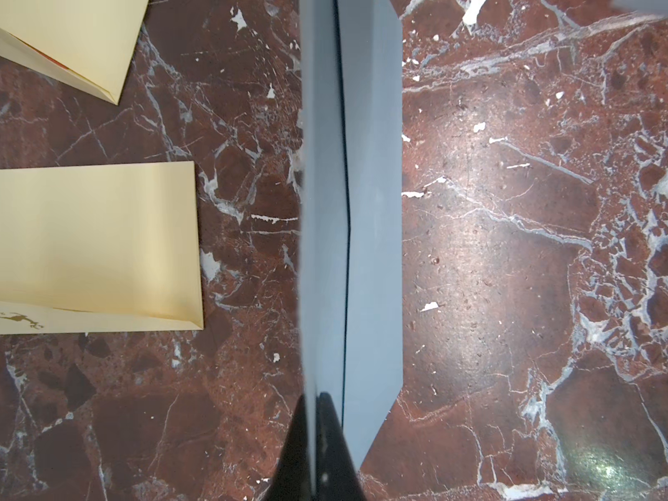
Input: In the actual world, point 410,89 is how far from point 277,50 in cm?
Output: 9.4 centimetres
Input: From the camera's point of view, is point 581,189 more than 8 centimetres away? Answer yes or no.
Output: yes
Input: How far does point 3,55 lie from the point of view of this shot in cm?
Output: 18.1 centimetres
